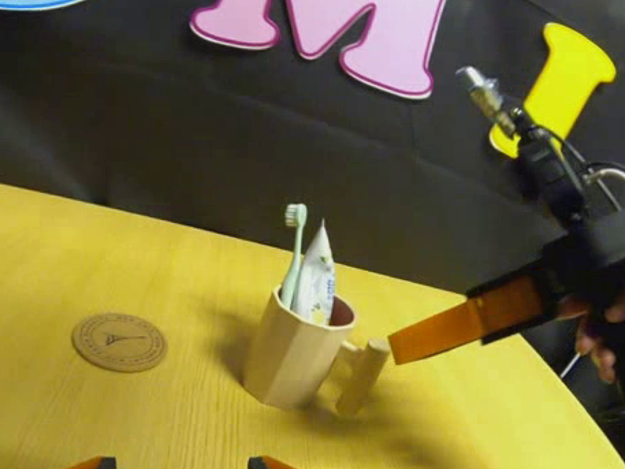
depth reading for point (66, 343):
336 millimetres
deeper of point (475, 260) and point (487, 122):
point (475, 260)
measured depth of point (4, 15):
438 millimetres
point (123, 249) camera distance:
560 millimetres
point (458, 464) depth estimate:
368 millimetres
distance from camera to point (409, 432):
393 millimetres
